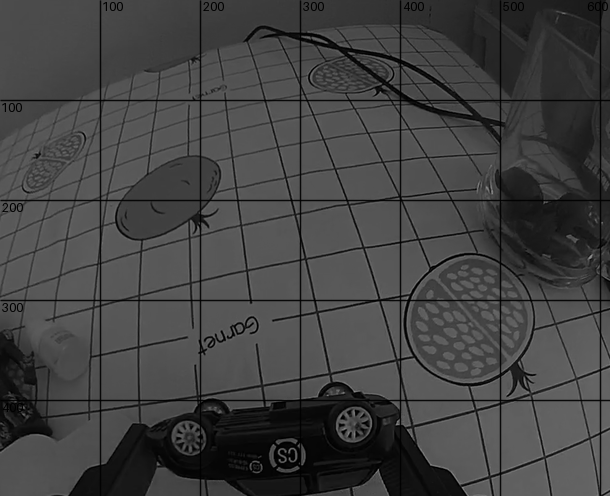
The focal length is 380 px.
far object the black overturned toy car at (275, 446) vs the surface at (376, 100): the surface at (376, 100)
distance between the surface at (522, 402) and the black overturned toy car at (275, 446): 11.9 centimeters
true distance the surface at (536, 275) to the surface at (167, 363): 19.1 centimeters
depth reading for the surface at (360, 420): 8.8 centimeters
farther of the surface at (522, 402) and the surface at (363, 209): the surface at (363, 209)
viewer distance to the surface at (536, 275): 17.4 centimeters
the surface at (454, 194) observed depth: 20.7 centimeters
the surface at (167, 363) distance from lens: 16.2 centimeters
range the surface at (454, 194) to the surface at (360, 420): 15.8 centimeters
